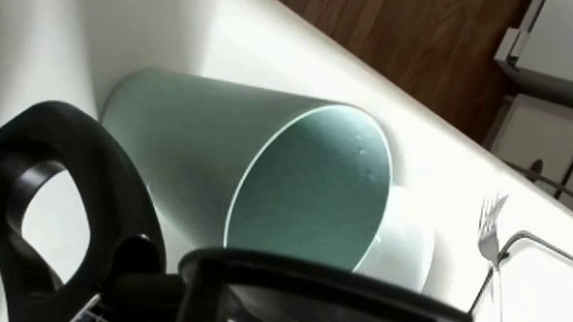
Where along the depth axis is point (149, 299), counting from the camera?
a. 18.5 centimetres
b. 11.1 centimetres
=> a
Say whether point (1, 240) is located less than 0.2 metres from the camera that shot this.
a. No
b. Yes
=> a
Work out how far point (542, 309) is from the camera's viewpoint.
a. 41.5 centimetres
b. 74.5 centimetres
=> b
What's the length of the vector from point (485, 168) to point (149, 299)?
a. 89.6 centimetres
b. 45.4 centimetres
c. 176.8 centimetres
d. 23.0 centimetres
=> b
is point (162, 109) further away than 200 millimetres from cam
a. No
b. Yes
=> b
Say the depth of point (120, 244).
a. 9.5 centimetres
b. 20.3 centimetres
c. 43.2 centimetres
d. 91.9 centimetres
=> b
